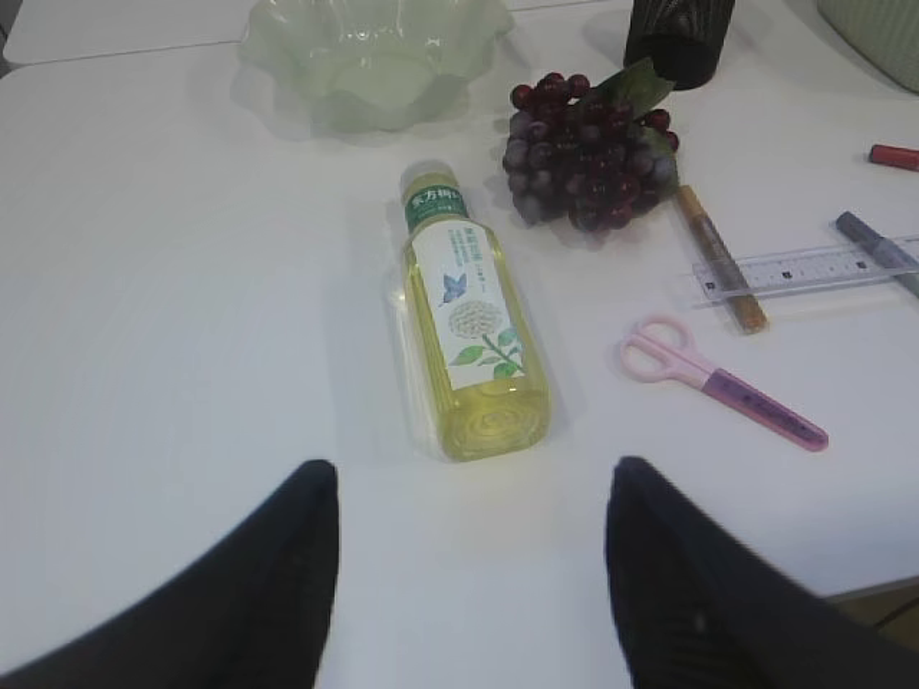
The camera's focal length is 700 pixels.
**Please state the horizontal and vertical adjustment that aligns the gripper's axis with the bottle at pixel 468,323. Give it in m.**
Shift 0.001 m to the right and 0.060 m down.

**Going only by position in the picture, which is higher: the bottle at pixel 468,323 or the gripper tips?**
The bottle at pixel 468,323 is higher in the picture.

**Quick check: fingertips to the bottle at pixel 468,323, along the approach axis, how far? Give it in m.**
0.241 m more.

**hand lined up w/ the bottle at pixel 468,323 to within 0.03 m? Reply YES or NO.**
NO.

